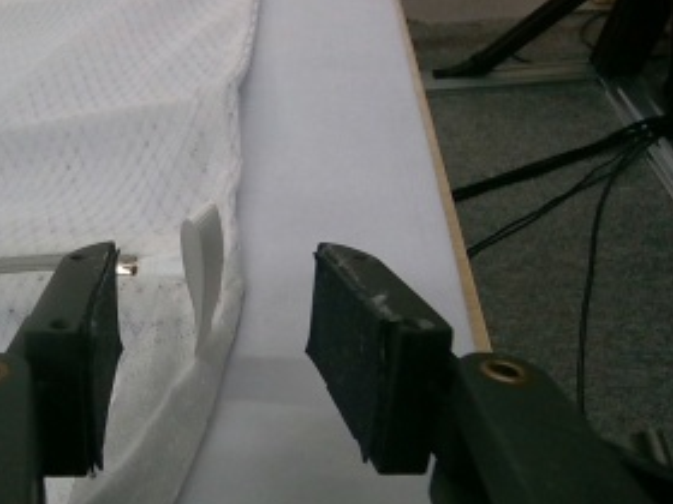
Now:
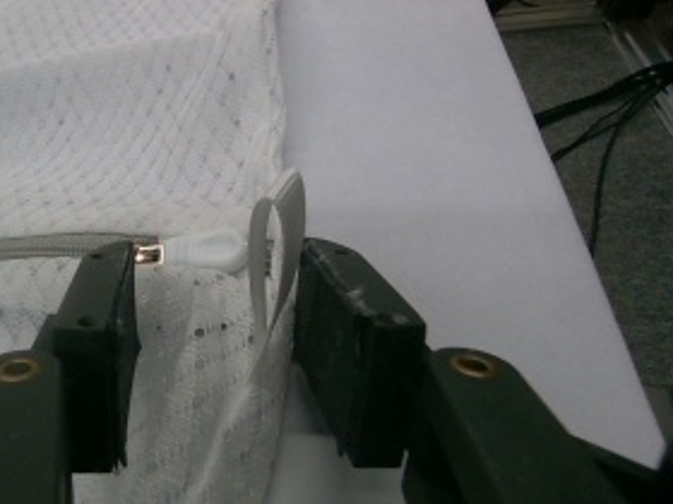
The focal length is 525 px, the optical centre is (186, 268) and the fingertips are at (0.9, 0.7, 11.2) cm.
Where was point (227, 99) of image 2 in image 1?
[197, 152]
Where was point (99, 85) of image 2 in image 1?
[100, 138]
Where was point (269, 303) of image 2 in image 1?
[219, 307]
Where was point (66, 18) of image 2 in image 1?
[76, 83]
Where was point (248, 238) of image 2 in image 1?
[183, 252]
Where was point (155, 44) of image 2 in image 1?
[144, 107]
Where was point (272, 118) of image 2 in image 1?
[231, 167]
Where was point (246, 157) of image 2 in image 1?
[209, 197]
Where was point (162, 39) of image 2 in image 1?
[150, 103]
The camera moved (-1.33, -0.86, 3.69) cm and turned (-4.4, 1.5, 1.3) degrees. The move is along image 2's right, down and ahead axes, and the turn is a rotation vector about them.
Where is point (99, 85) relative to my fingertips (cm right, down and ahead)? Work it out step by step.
Match in image 1: (100, 138)
Lens distortion: small
Without the rotation = (100, 138) rotated by (4.4, -1.5, -1.3) degrees = (80, 96)
Disparity in x = 80 − 99 = -19 px
Pixels from centre = 80 − 186 = -106 px
Depth = (focal length × move right − pixels from centre × move ahead) / disparity = (525 × (-1.33) − (-106) × 3.69) / (-19) = (-698.25 − (-391.14)) / (-19) = -307.11 / (-19) = 16.2 cm
Right of the camera = (x − centre x) × depth / focal length = (99 − 186) × 16.2 / 525 = -2.7 cm
Down from the camera = (y − centre y) × depth / focal length = (85 − 268) × 16.2 / 525 = -5.6 cm
Offset = (right, down, depth) − fingertips = (-2.7, -5.6, 16.2) − (0.9, 0.7, 11.2) = (-3.6, -6.3, 5.0) cm
Between the fingers? no
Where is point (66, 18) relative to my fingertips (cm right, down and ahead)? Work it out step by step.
Match in image 1: (76, 83)
Lens distortion: small
Without the rotation = (76, 83) rotated by (4.4, -1.5, -1.3) degrees = (53, 38)
Disparity in y = 38 − 18 = 20 px
Pixels from centre = 38 − 268 = -230 px
Depth = (focal length × move down − pixels from centre × move ahead) / disparity = (525 × (-0.86) − (-230) × 3.69) / 20 = (-451.5 − (-848.7)) / 20 = 397.2 / 20 = 19.9 cm
Right of the camera = (x − centre x) × depth / focal length = (66 − 186) × 19.9 / 525 = -4.5 cm
Down from the camera = (y − centre y) × depth / focal length = (18 − 268) × 19.9 / 525 = -9.5 cm
Offset = (right, down, depth) − fingertips = (-4.5, -9.5, 19.9) − (0.9, 0.7, 11.2) = (-5.4, -10.2, 8.7) cm
Between the fingers? no
